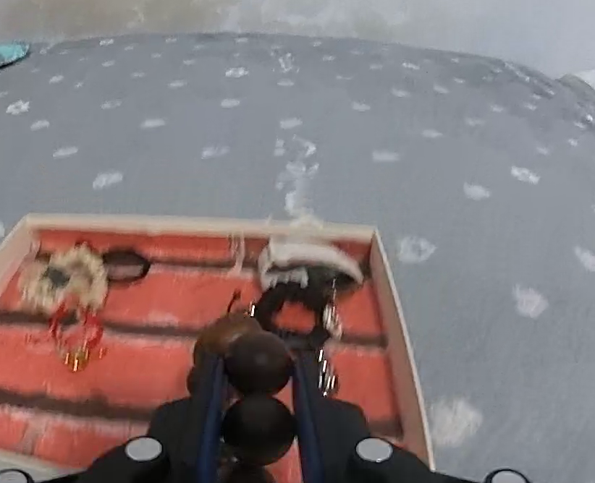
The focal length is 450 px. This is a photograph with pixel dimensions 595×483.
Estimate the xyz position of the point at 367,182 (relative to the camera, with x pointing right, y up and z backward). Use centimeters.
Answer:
(8.3, 7.0, -52.3)

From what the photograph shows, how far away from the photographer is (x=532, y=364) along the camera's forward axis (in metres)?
0.30

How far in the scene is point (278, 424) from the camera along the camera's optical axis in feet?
0.34

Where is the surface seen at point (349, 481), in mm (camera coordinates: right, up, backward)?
(10, -42, -70)

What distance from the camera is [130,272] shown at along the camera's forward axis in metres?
0.36

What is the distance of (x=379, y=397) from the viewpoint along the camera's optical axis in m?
0.28

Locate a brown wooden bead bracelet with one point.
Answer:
(254, 360)

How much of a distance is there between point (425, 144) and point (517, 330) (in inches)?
14.77

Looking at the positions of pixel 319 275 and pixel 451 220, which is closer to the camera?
pixel 319 275

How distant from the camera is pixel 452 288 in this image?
1.225ft

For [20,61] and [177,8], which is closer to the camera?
[20,61]

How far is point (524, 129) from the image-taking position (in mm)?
766

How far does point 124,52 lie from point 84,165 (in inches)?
27.96

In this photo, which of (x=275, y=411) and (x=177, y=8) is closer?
(x=275, y=411)

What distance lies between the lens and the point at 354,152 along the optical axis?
590 mm

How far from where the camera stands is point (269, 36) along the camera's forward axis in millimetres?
1254

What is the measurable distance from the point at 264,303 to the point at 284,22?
123.4 centimetres

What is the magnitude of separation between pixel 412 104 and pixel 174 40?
78.7 centimetres
